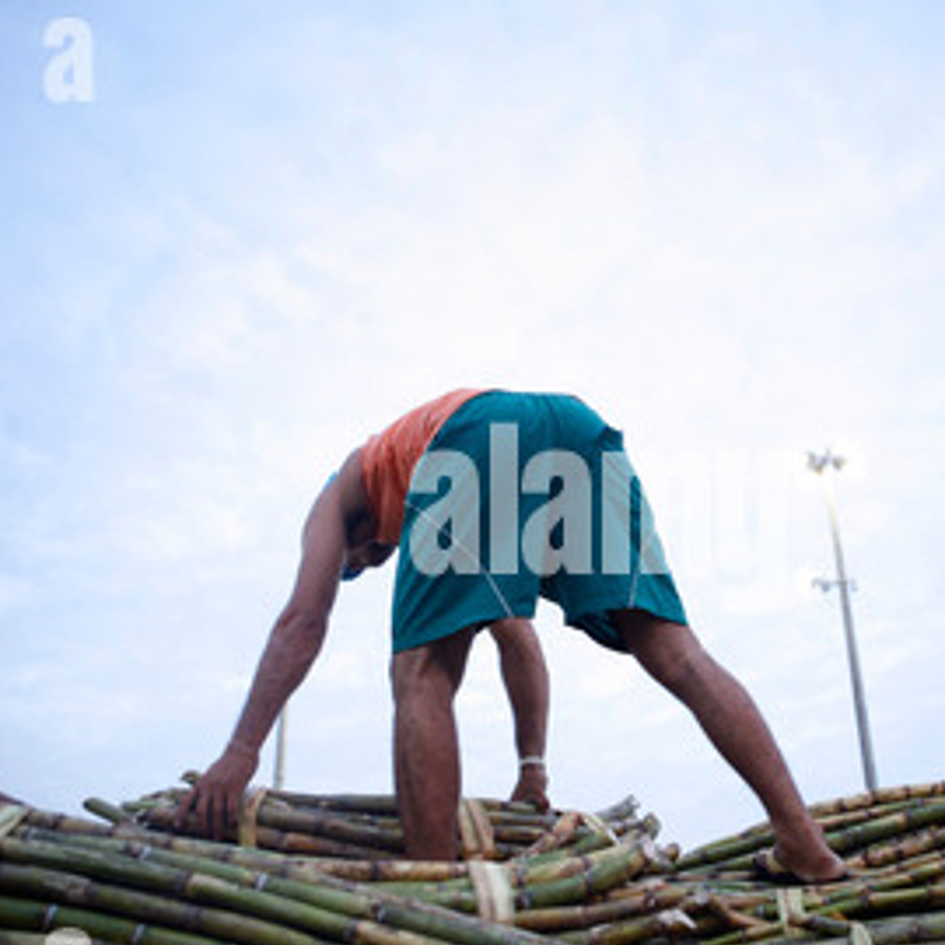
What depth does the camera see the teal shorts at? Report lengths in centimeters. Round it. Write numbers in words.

One hundred ninety-four centimetres.

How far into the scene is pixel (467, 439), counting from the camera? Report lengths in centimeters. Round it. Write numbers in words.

One hundred ninety-four centimetres.

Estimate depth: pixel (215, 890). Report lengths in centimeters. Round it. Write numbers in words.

One hundred twenty centimetres.

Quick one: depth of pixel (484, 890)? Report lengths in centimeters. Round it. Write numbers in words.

One hundred thirty-six centimetres.

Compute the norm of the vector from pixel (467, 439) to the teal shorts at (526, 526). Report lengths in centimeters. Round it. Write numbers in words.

Twenty centimetres.

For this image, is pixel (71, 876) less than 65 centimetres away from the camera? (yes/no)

No.

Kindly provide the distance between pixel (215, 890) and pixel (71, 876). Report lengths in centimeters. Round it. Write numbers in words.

Sixteen centimetres.

